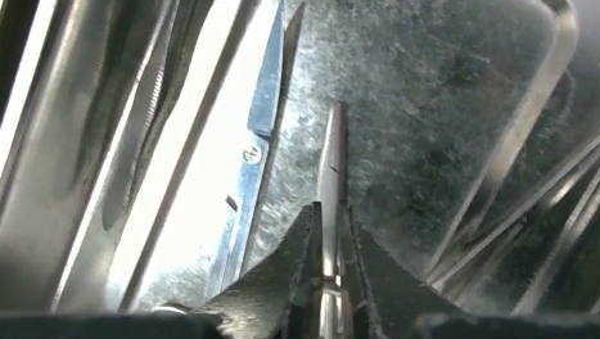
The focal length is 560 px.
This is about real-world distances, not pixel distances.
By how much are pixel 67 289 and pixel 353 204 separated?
4.45 inches

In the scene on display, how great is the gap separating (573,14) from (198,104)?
11.8 cm

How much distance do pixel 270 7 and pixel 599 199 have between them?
11.5 cm

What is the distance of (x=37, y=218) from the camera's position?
18.6 centimetres

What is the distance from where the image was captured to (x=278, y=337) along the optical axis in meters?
0.082

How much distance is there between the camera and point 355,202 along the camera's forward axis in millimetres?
176

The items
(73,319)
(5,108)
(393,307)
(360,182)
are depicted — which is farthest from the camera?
(360,182)

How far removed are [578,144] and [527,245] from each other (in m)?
0.034

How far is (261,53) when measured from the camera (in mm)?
176

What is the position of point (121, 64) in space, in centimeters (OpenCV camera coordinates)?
(-5.8, -3.5, 18.6)

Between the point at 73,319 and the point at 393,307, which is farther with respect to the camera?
the point at 393,307

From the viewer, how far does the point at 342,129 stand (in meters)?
0.172

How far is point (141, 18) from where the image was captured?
18.1cm

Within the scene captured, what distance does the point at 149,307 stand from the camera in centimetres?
20.5

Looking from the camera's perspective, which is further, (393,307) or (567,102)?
(567,102)

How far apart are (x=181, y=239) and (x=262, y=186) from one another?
0.036 meters

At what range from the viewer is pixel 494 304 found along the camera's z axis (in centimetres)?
17.3

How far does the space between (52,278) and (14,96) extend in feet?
0.269

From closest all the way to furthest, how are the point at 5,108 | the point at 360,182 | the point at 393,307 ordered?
the point at 393,307 → the point at 5,108 → the point at 360,182

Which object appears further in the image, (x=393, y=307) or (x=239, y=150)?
(x=239, y=150)

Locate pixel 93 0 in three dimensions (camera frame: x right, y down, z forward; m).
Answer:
(-0.058, -0.048, 0.158)

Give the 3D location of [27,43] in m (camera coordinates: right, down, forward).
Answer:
(-0.070, -0.033, 0.146)

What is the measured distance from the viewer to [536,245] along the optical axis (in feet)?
0.546
